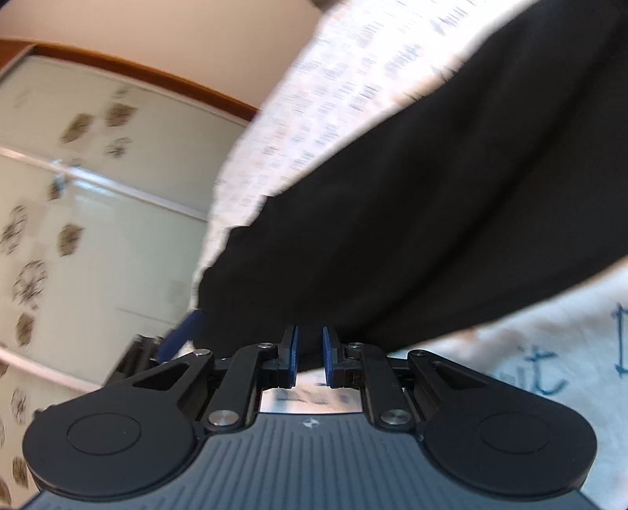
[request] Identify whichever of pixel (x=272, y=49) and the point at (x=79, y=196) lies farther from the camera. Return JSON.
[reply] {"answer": "pixel (x=272, y=49)"}
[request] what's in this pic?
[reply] A wrist camera view of a gripper with its two fingers nearly closed, in front of a piece of dark fabric lying on a white printed sheet.
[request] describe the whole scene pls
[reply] A dark piece of fabric is spread on a white sheet printed with writing-like patterns, and the gripper's fingers are at the bottom of the view. On the left, tilted in the frame, are pale glossy panels with brown leaf-like or floral motifs and light strips between them. A plain beige wall and a brown wooden edge show at the top left.
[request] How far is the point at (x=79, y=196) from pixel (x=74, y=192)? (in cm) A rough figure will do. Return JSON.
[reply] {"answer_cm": 3}
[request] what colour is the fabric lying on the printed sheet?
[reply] Black
